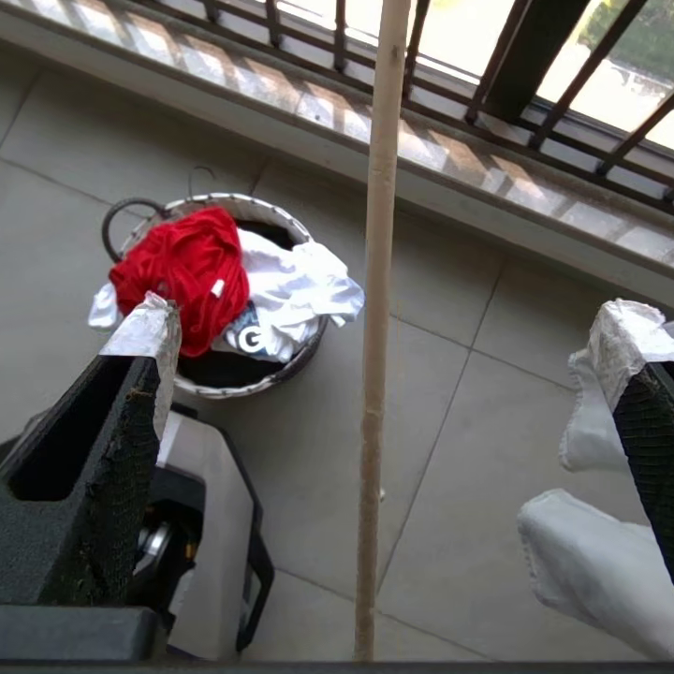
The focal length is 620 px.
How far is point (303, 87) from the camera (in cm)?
117.9
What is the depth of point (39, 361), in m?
1.434
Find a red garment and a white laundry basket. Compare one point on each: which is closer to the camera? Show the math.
Red garment: at (184, 258), depth: about 101.5 cm
White laundry basket: at (251, 209), depth: about 112.0 cm
Compare the depths: 101.5 < 112.0
Answer: red garment
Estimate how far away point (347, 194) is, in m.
1.445
